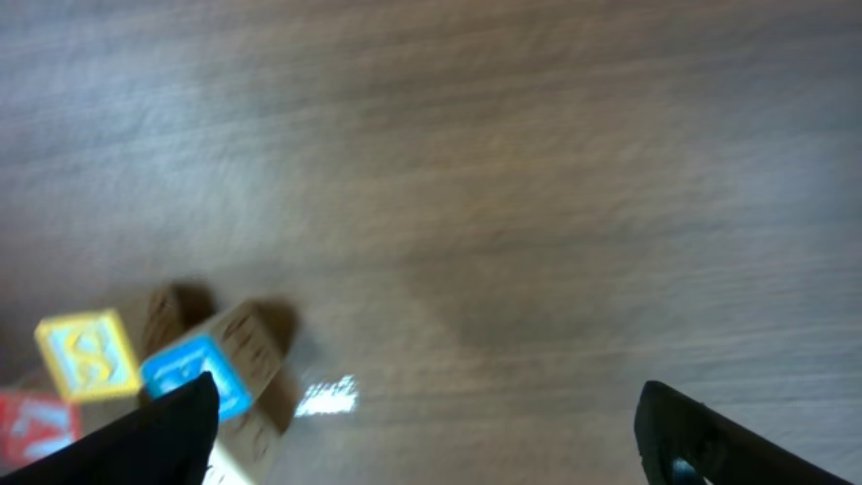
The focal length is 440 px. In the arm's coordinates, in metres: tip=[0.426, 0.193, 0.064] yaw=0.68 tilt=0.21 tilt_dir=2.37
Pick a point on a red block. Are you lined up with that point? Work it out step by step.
Red block: at (41, 422)
Where the gripper would land: (432, 291)
Error right in the image ≈ -0.136 m
Error up in the image ≈ -0.041 m
Image right, in the arm's axes = (cos(yaw), sin(yaw)) = (cos(0.68), sin(0.68)) = (0.778, 0.629)
Image up, in the arm's axes = (-sin(yaw), cos(yaw)) = (-0.629, 0.778)
Move = error right · image right + error up · image up = -0.136 · (0.778, 0.629) + (-0.041) · (-0.629, 0.778) = (-0.080, -0.117) m
New position = tip + move = (0.426, 0.193) + (-0.080, -0.117) = (0.346, 0.076) m
Length of the move = √((-0.080)² + (-0.117)²) = 0.142 m
Lined up (within 0.02 m)? 0.142 ≥ 0.02, so no
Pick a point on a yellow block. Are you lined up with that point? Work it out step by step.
Yellow block: at (82, 338)
Where the gripper would land: (432, 291)
Error right in the image ≈ -0.115 m
Error up in the image ≈ -0.009 m
Image right, in the arm's axes = (cos(yaw), sin(yaw)) = (cos(0.68), sin(0.68)) = (0.778, 0.629)
Image up, in the arm's axes = (-sin(yaw), cos(yaw)) = (-0.629, 0.778)
Move = error right · image right + error up · image up = -0.115 · (0.778, 0.629) + (-0.009) · (-0.629, 0.778) = (-0.084, -0.079) m
New position = tip + move = (0.426, 0.193) + (-0.084, -0.079) = (0.342, 0.114) m
Length of the move = √((-0.084)² + (-0.079)²) = 0.115 m
Lined up (within 0.02 m)? 0.115 ≥ 0.02, so no
